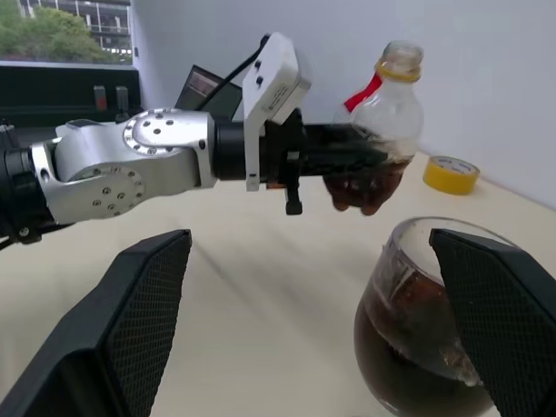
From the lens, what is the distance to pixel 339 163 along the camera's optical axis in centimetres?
28.0

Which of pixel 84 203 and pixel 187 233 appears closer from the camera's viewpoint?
pixel 187 233

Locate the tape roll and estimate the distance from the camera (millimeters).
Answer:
(451, 173), 628 millimeters

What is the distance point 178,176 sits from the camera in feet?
0.879

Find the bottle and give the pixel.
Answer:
(384, 124)

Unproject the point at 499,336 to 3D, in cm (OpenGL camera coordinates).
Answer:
(4.6, -2.6, -7.4)

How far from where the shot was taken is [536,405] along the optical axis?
0.064 meters

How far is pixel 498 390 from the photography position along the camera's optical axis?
0.075m

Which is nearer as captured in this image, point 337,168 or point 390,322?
point 390,322

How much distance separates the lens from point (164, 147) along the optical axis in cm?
25.6

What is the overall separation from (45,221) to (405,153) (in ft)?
0.906

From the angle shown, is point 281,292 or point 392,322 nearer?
point 392,322

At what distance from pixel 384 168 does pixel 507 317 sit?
235 millimetres

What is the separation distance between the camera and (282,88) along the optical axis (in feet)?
0.740

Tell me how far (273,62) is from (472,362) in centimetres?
19.9

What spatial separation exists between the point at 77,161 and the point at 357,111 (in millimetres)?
204

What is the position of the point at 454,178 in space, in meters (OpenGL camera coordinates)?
(0.309, 0.052, -0.627)

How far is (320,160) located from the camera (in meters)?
0.276

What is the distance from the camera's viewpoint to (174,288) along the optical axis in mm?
90
